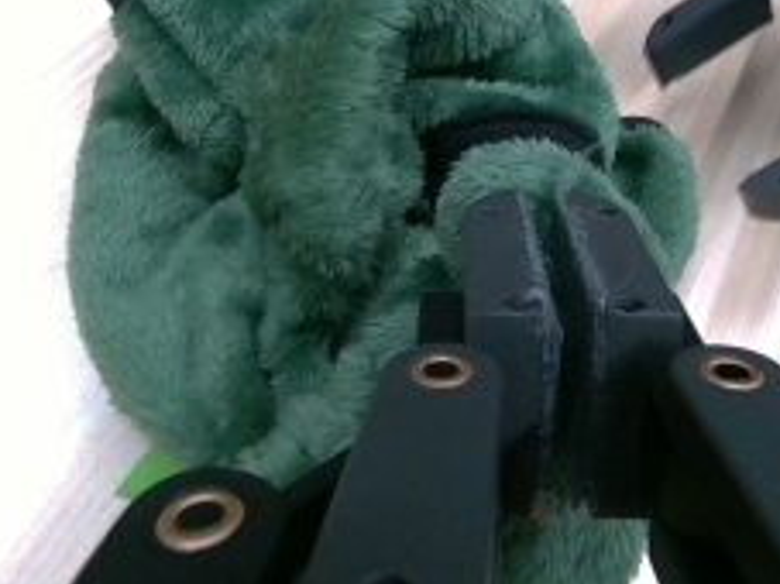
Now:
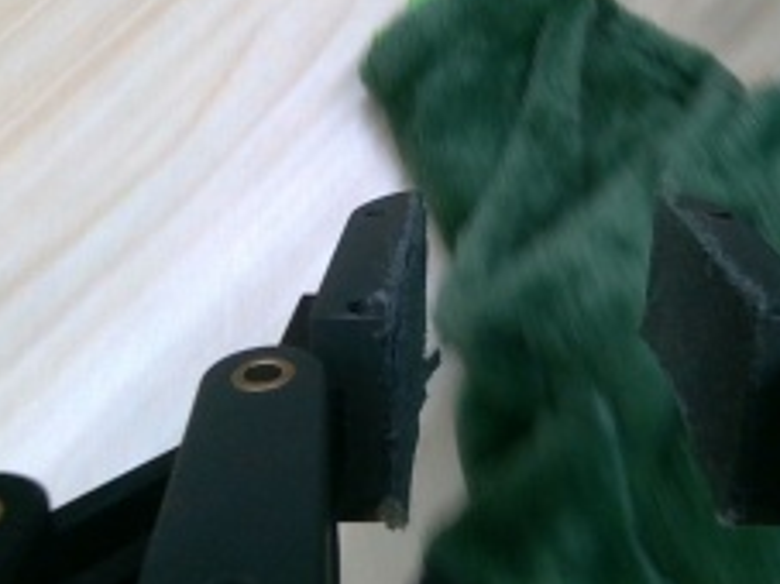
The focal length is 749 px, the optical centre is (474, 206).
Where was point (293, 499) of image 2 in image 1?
on the gripper
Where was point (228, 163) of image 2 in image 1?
out of view
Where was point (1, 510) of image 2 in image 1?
on the gripper
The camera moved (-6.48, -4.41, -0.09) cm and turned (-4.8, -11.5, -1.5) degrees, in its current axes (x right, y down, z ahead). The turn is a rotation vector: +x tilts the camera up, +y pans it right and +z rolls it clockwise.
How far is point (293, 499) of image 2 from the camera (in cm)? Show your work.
In image 1: it moves with the camera, so can't triangulate
Estimated depth ~ 5.5 cm
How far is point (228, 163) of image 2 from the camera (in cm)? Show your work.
In image 1: out of view, so can't triangulate
Estimated depth ~ 21.2 cm
